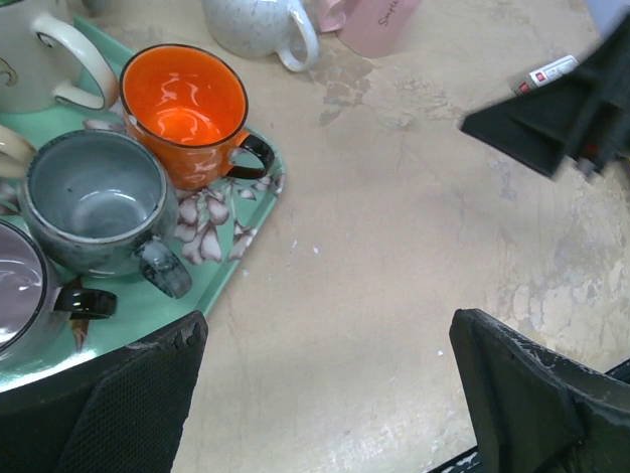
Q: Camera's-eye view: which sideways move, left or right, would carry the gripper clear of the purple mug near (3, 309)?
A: Right.
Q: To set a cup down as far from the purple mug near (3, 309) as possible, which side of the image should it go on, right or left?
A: Right.
